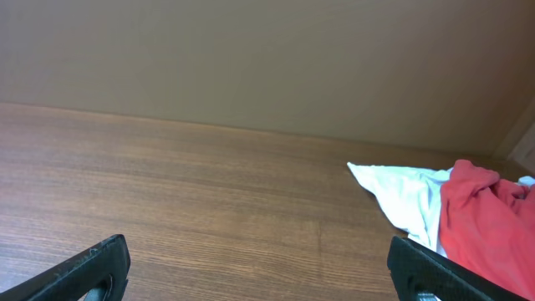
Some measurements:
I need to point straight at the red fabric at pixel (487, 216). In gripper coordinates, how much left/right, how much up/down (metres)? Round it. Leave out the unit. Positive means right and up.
(0.32, -0.17)

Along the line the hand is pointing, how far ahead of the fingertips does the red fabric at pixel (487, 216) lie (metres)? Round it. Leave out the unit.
0.24

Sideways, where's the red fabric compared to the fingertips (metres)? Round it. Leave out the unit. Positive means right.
0.32

